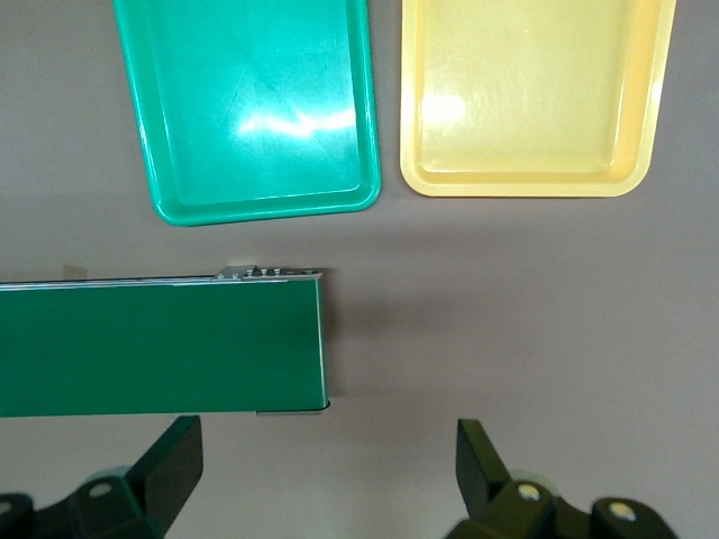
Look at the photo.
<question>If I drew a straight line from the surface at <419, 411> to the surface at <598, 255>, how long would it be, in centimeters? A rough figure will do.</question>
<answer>29 centimeters.</answer>
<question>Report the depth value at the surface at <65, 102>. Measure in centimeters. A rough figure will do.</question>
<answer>48 centimeters.</answer>
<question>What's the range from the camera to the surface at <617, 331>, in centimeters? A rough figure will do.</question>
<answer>53 centimeters.</answer>
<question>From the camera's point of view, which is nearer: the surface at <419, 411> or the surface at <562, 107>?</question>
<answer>The surface at <562, 107>.</answer>
